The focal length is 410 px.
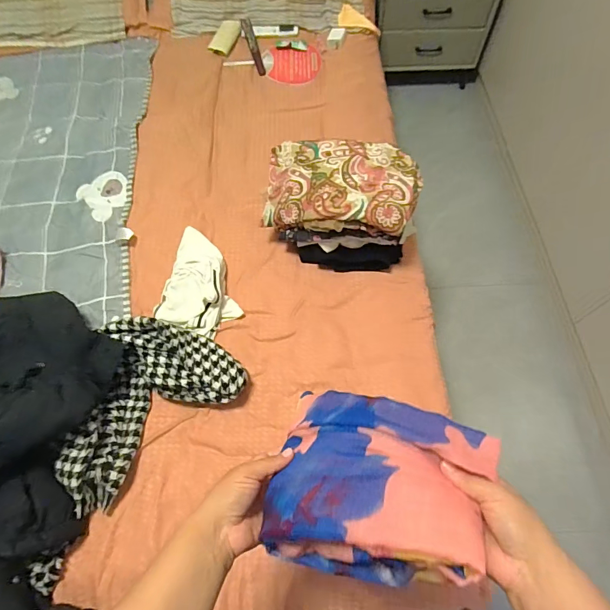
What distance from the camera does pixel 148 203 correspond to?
106.3 centimetres

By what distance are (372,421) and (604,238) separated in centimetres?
126.7

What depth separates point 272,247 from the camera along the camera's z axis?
100.1 centimetres

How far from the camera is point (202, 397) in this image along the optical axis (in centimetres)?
79.6

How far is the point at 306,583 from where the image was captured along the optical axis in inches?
26.82

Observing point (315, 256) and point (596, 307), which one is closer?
point (315, 256)

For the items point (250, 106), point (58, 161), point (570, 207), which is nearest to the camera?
point (58, 161)

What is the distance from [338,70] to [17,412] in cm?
130.4

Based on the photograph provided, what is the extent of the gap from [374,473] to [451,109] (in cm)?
211.6

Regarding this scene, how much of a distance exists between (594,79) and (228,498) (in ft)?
5.12

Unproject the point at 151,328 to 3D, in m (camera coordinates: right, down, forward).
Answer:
(-0.305, 0.047, 0.805)

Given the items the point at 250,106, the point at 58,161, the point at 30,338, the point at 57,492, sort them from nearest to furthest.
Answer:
the point at 57,492 < the point at 30,338 < the point at 58,161 < the point at 250,106

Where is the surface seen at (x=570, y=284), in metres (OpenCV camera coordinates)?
(0.926, -0.071, 1.416)

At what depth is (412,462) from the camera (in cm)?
39.1

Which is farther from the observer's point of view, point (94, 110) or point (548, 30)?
point (548, 30)

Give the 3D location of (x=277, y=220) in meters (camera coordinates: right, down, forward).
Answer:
(-0.061, -0.191, 0.914)

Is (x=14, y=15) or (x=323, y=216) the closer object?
(x=323, y=216)

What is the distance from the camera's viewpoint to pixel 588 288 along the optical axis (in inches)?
53.12

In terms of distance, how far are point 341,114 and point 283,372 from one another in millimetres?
846

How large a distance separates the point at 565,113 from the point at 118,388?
5.323 ft

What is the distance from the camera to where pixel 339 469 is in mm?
398

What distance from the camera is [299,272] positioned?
37.97 inches

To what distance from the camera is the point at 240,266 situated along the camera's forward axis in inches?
38.52
